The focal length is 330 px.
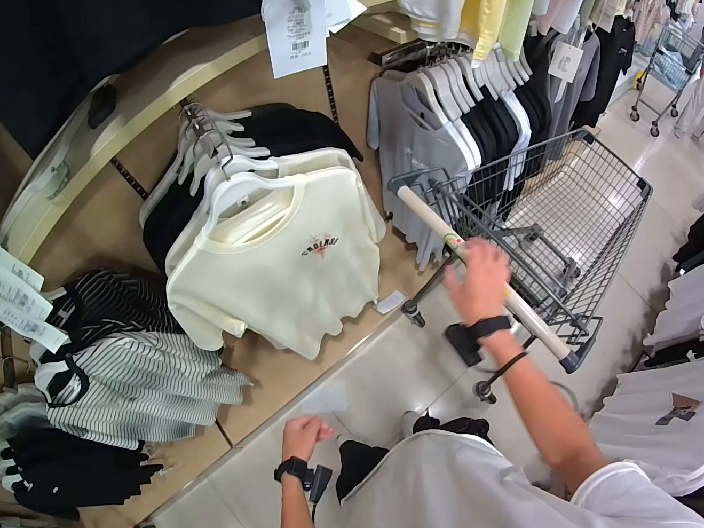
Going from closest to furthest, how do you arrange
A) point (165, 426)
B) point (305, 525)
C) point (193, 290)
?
point (305, 525) → point (193, 290) → point (165, 426)

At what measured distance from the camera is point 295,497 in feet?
1.359

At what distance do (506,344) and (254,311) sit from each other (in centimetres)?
56.1

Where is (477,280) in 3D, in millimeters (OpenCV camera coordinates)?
(175, 23, 439)

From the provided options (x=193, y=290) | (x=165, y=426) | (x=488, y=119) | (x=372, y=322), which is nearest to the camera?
(x=193, y=290)

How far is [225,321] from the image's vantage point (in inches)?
28.34

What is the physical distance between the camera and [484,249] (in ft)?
1.524

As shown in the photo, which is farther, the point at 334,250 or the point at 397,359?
the point at 397,359

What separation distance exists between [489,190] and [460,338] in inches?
23.11

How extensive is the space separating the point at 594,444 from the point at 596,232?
3.444 feet

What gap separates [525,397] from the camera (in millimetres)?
367

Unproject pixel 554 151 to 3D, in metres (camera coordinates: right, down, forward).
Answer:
(0.671, -0.396, 0.916)

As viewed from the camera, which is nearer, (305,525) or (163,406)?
(305,525)

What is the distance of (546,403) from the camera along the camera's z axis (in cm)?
33.6

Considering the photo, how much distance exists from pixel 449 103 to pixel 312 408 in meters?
1.300

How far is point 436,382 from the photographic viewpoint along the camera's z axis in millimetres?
1345

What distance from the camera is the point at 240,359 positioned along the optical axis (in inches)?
55.24

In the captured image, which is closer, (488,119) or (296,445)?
(296,445)

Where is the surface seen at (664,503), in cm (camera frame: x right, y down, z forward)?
(22.8, 19.2, 11.0)

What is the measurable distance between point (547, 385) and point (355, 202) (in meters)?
0.512

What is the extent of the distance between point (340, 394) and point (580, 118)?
1.918 metres

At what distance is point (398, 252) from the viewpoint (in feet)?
5.077

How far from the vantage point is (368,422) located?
4.258ft
